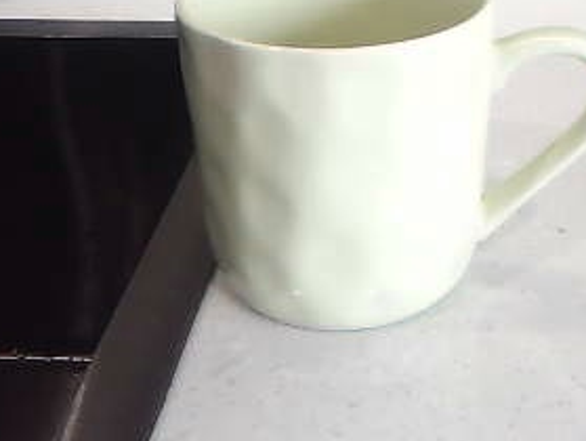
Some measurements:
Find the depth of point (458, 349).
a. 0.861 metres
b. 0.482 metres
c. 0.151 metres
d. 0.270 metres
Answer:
d.
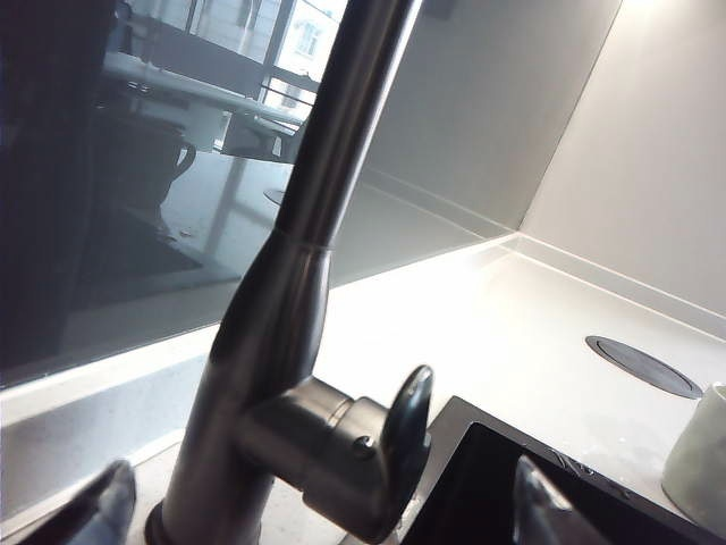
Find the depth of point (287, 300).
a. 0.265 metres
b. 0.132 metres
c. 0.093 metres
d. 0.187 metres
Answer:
d.
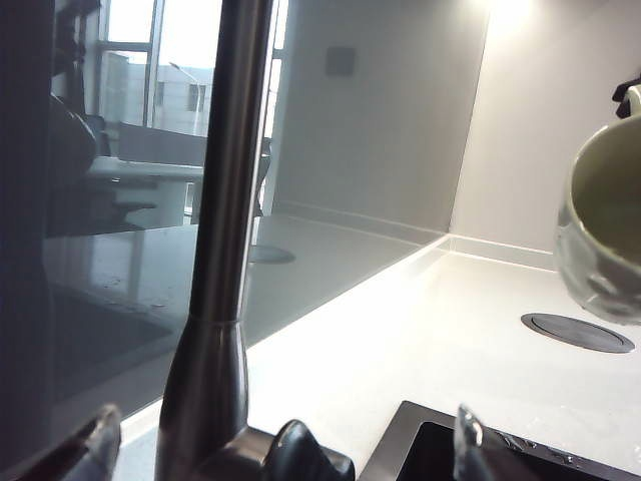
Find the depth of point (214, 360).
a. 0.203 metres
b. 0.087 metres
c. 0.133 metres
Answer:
a.
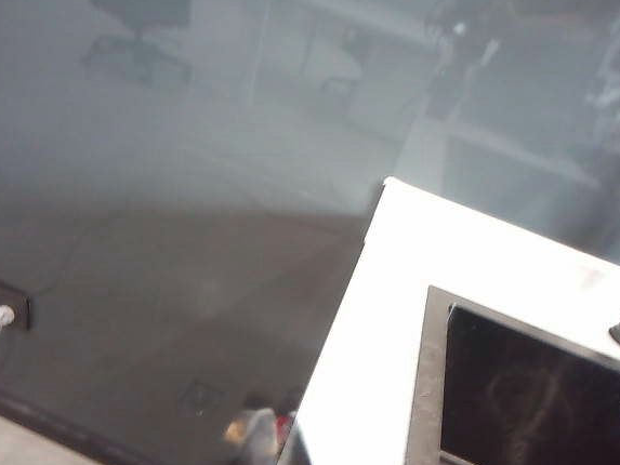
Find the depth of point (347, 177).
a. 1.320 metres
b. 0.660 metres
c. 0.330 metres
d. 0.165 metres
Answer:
b.
